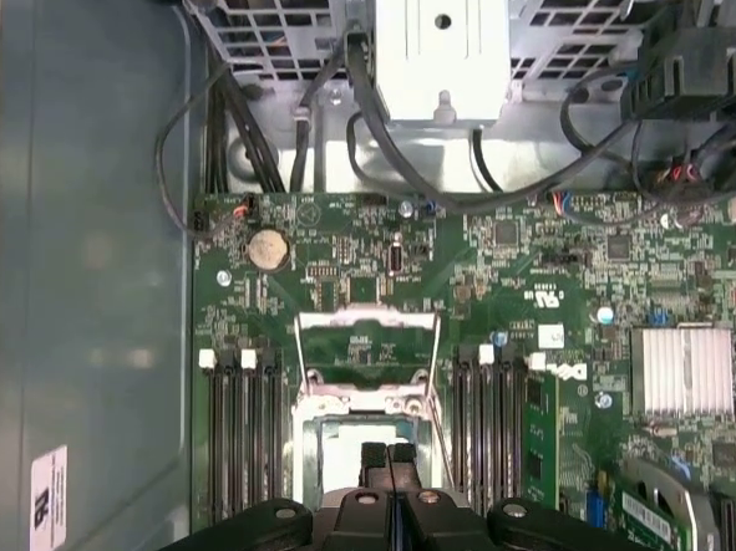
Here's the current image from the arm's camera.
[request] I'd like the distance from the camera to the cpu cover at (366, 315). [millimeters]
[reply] From where the picture was taken, the cpu cover at (366, 315) is about 251 millimeters away.
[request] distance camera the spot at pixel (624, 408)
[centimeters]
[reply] Along the camera's viewing axis, the spot at pixel (624, 408) is 25.2 centimeters out.
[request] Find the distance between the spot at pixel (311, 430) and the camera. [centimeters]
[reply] Relative to the camera, the spot at pixel (311, 430) sits at a depth of 24.9 centimeters.
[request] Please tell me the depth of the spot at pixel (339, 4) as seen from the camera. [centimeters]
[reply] From where the picture was taken, the spot at pixel (339, 4) is about 19.5 centimeters away.
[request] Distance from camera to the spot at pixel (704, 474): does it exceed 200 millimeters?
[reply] Yes.
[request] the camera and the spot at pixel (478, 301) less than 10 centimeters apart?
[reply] No.
